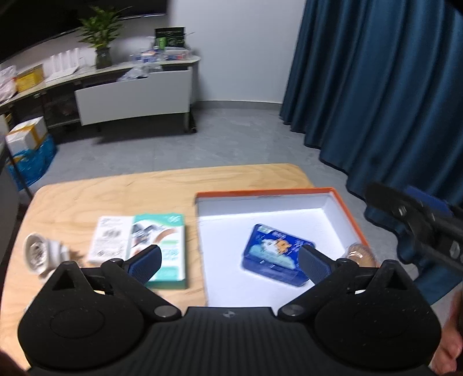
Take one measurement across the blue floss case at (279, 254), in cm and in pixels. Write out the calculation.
Real size: about 6.0 cm
Edges: (271, 278), (287, 233)
Size in the image = sqrt((287 - 271)^2 + (278 - 233)^2) = 48 px
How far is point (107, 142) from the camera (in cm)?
109.0
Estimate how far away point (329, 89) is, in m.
1.004
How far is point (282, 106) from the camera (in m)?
1.467
